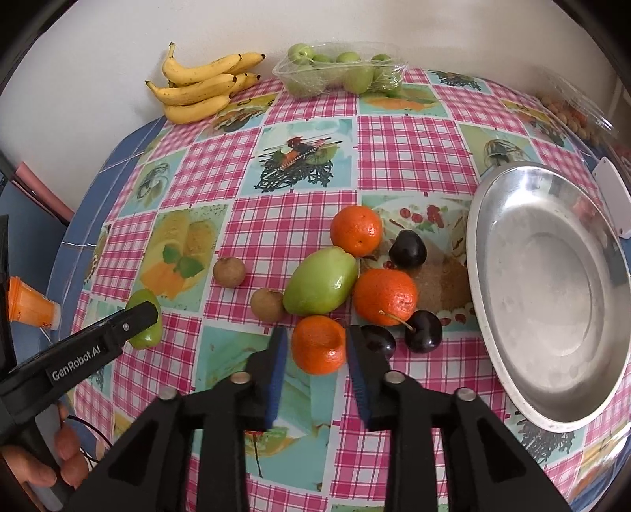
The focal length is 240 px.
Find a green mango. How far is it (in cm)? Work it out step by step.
Location: (320, 283)
Endpoints: (301, 315), (342, 250)
Size in pixels = sqrt((342 - 301)^2 + (315 - 250)^2) = 77 px
Actual size ≈ 4.9 cm
Depth = focal length * actual size / size in pixels = 240 * 4.9 / 77 = 15.3 cm
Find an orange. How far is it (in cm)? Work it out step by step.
Location: (355, 226)
Endpoints: (334, 217), (379, 242)
Size in pixels = sqrt((379 - 334)^2 + (242 - 217)^2) = 51 px
Actual size ≈ 3.6 cm
Depth = focal length * actual size / size in pixels = 240 * 3.6 / 51 = 16.9 cm
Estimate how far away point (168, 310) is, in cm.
20.2
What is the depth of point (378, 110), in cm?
24.8
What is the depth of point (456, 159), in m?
0.200
